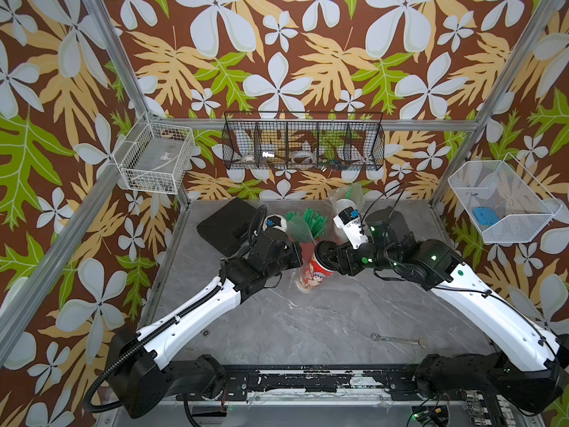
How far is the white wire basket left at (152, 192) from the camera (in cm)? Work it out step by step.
Endpoints: (127, 189), (176, 194)
Actual span ≈ 14.6 cm
Span in the image = √((176 - 127)² + (194 - 189)²) = 49 px
Focal length ≈ 260 px
Distance = focal length × actual span / span in the image = 260 × 14.6 / 49 = 77.5 cm
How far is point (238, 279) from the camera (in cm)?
53.5
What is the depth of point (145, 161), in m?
0.852
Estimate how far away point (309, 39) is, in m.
0.758
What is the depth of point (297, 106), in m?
0.910
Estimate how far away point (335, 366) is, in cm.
81.0
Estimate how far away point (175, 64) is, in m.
0.808
